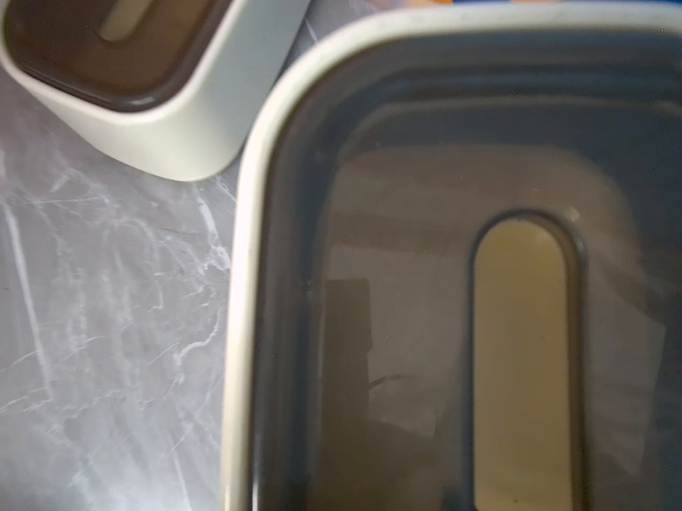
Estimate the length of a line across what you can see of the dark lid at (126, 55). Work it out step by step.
Real size ≈ 9.7 cm
Endpoints: (10, 55), (201, 55)
Size in pixels = 201 − 10 = 191 px
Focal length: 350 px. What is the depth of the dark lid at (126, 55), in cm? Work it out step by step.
Distance from the camera = focal length × real size / size in pixels = 350 × 9.7 / 191 = 17.8 cm
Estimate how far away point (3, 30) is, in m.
0.179
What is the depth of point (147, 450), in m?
0.219
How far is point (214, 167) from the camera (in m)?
0.224
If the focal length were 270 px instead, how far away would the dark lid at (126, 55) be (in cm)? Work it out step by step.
Distance from the camera = focal length × real size / size in pixels = 270 × 9.7 / 191 = 13.7 cm
